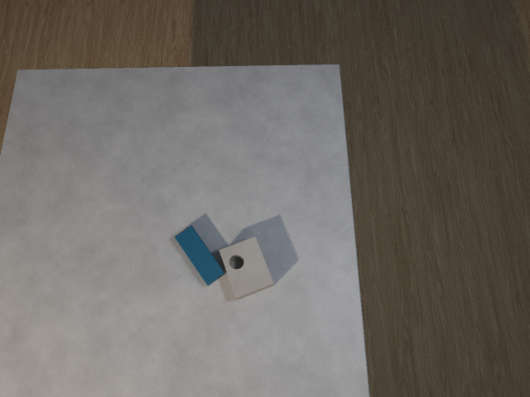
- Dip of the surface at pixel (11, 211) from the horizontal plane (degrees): 0°
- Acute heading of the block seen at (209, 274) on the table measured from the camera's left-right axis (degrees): 54°
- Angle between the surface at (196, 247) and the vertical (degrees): 90°
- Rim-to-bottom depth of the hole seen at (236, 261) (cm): 3.4cm
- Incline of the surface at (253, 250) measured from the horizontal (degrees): 0°
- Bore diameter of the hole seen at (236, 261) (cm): 2.7cm
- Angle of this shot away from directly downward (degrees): 19°
